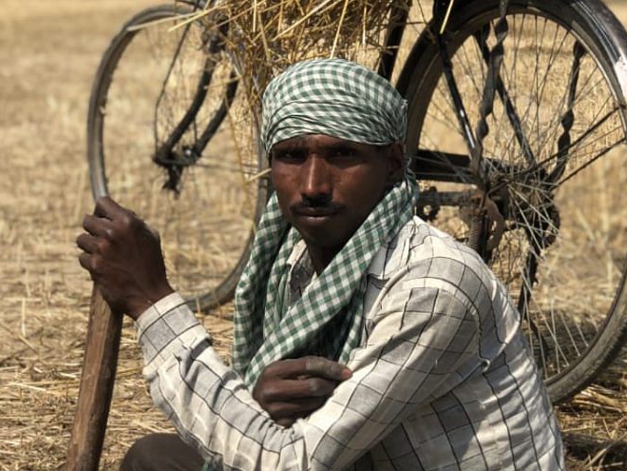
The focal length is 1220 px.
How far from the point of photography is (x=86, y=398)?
8.14ft

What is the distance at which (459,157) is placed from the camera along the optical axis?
3.60 meters

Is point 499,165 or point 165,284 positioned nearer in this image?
point 165,284

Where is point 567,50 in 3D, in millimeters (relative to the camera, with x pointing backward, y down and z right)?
(-3352, -511, 704)

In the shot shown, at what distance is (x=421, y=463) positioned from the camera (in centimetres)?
228

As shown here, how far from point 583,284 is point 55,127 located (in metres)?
5.28

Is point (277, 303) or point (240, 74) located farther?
point (240, 74)

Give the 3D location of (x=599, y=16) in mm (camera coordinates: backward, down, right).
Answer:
(-3095, -561, 734)

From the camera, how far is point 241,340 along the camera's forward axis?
257cm

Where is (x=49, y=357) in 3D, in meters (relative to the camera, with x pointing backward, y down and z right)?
(-4.01, 0.39, -0.85)

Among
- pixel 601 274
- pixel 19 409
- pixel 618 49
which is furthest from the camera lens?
pixel 601 274

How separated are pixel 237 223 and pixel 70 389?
2236 mm

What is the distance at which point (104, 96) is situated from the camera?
5.17 m

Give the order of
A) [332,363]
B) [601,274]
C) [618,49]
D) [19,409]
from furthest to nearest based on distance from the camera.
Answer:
[601,274] > [19,409] > [618,49] > [332,363]

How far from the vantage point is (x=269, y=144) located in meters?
2.37

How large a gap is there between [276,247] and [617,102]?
1083 millimetres

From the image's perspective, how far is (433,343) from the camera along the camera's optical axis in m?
2.13

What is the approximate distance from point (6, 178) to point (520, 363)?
203 inches

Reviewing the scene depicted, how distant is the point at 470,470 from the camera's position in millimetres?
2257

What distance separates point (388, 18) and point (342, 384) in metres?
1.54

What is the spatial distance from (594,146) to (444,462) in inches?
52.4

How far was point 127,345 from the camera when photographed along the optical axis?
4.15 meters
